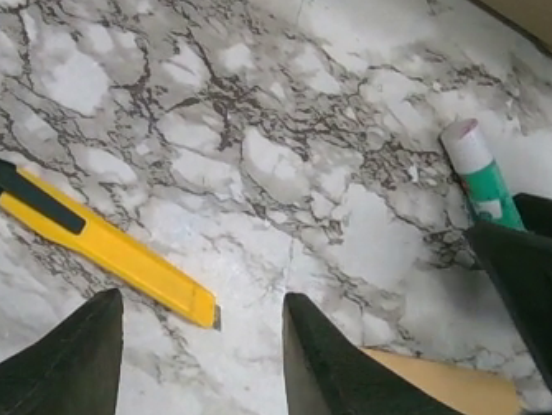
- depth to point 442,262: 33.9 cm
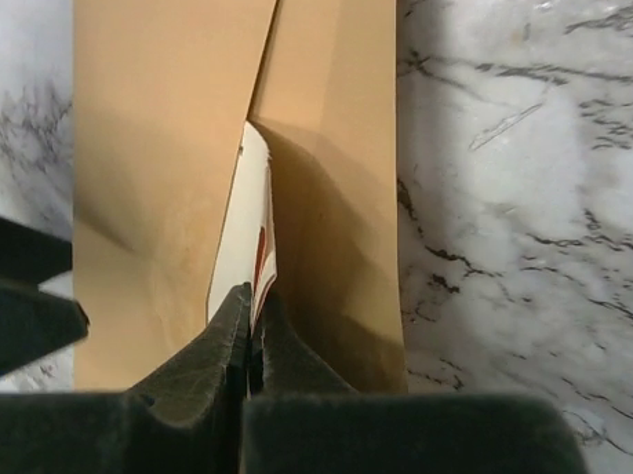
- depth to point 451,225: 12.0 cm
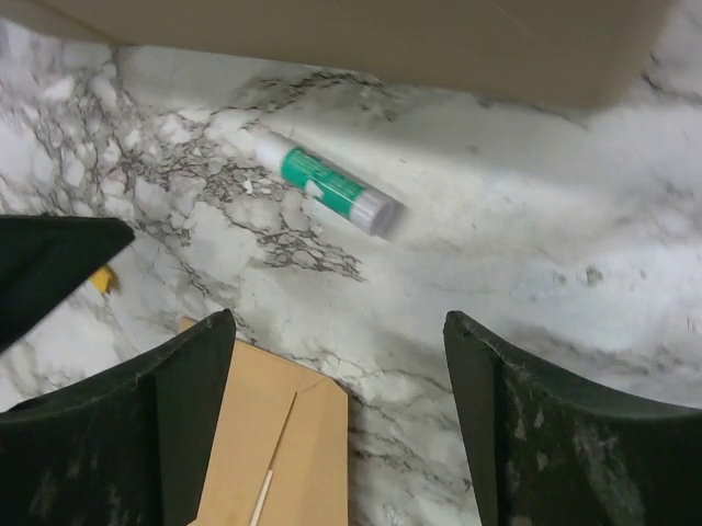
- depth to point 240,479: 24.8 cm
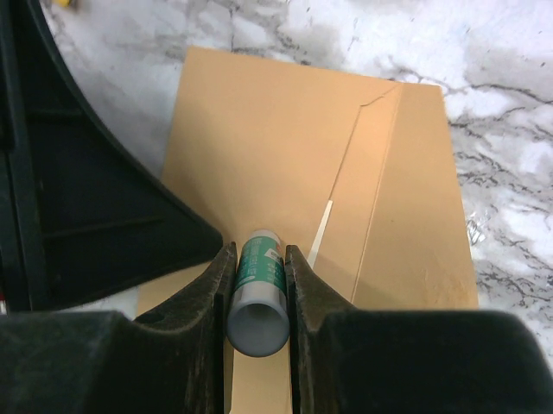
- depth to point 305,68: 16.9 cm
